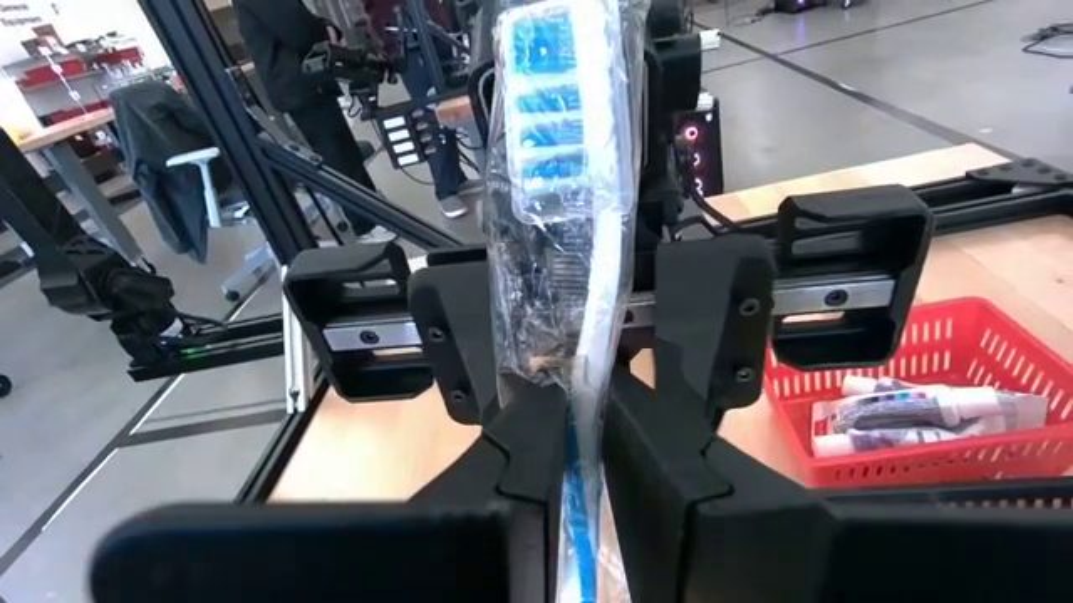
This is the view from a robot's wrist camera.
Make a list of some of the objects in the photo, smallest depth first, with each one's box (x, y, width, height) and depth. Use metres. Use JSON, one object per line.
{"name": "toothpaste tube", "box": [813, 385, 235, 49], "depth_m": 0.321}
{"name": "toothpaste tube", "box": [813, 427, 153, 30], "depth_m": 0.322}
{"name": "red plastic basket", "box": [765, 298, 308, 189], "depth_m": 0.352}
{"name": "black office chair", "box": [111, 80, 209, 222], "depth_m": 2.566}

